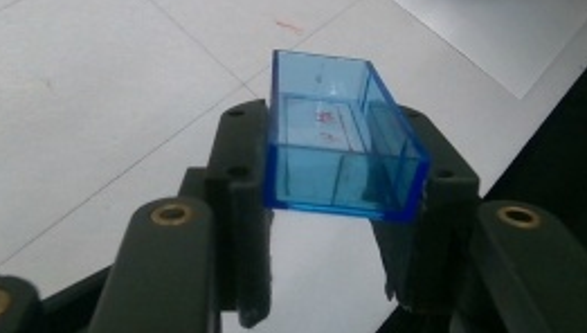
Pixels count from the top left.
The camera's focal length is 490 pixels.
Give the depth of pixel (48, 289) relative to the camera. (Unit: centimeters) It's about 15.8 cm away.
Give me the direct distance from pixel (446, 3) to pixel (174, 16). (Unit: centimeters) Roughly 14.5 cm in a straight line.
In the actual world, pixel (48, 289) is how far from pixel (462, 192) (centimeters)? My estimate is 13.6 cm.
